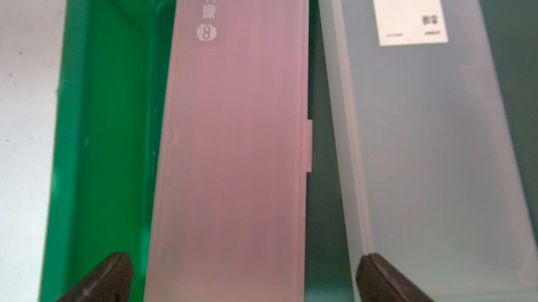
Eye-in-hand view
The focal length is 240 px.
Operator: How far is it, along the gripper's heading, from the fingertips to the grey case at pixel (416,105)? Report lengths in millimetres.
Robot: 45 mm from the fingertips.
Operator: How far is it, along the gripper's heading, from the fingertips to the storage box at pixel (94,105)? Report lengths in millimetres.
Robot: 47 mm from the fingertips.
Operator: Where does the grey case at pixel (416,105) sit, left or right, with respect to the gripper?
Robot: For the grey case at pixel (416,105), it's right.
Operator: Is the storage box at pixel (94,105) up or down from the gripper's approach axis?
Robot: It's up in the gripper's frame.
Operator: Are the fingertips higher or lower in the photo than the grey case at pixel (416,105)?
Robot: In the photo, the fingertips appear lower than the grey case at pixel (416,105).
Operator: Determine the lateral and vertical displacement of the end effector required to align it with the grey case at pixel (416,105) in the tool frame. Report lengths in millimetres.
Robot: Move the gripper 77 mm right and 49 mm up.
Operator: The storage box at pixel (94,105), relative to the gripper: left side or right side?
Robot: Should be left.
